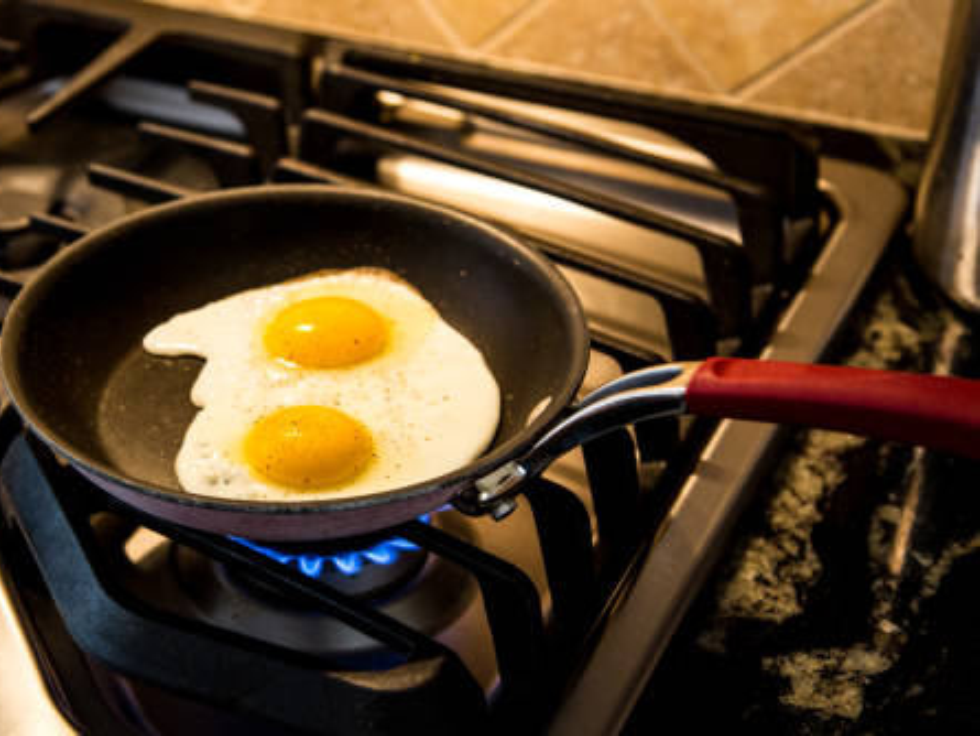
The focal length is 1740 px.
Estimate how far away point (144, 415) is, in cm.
64.9
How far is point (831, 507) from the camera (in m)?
0.629
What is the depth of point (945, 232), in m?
0.722
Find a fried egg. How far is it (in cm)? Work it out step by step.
Location: (329, 388)
Edges: (148, 349), (496, 388)
Size in pixels = √((496 - 148)² + (388 - 349)²) = 350 px
True size ≈ 12.8 cm
Distance from the camera = focal length · true size / size in pixels = 1740 · 12.8 / 350 = 63.6 cm
